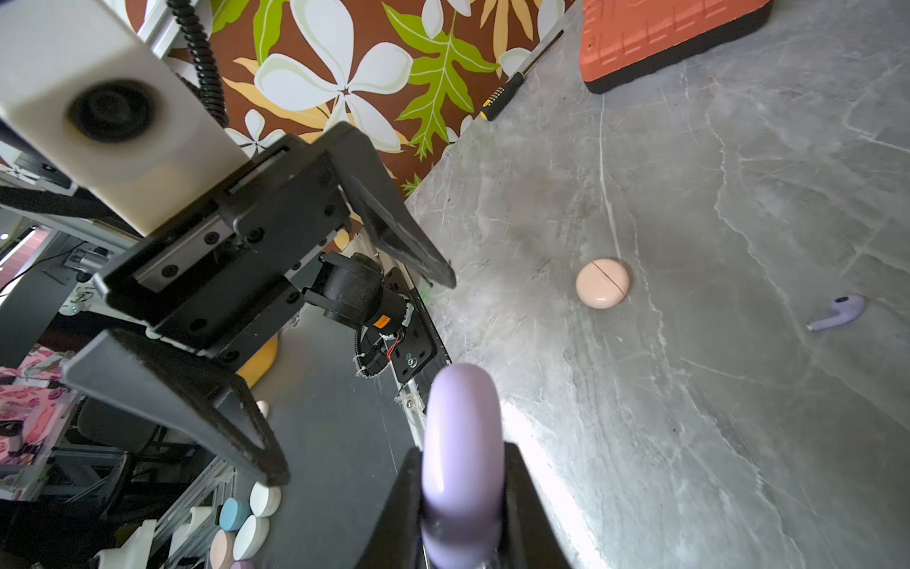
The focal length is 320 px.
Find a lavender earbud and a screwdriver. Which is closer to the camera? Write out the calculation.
Lavender earbud: at (462, 477), depth ≈ 7.2 cm
Screwdriver: at (504, 93), depth ≈ 56.8 cm
Comparison: 7.2 < 56.8
Answer: lavender earbud
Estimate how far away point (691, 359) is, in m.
0.268
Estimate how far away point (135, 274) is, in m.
0.129
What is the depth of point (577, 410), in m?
0.306
